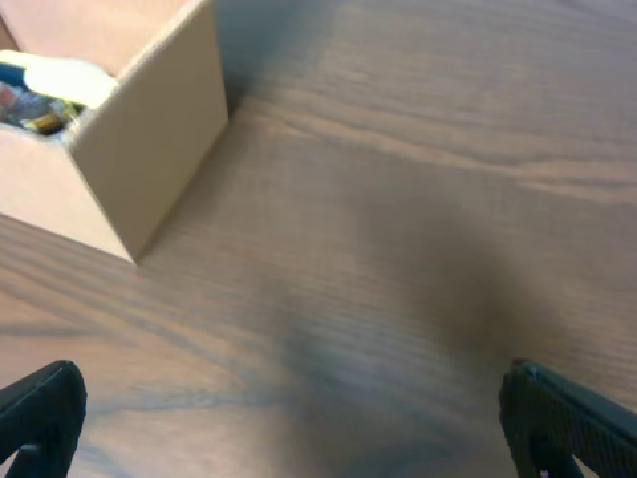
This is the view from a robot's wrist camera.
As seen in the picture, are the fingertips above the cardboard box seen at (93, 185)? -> No.
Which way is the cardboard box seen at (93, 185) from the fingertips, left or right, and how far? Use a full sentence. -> Lining my fingers up with the cardboard box takes a sideways move of 9.4 cm left.
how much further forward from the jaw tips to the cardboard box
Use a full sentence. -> Only counting the approach direction, the cardboard box is forward of the fingertip plane by 12.5 cm.
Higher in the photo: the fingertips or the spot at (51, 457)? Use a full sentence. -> The fingertips are higher in the photo.
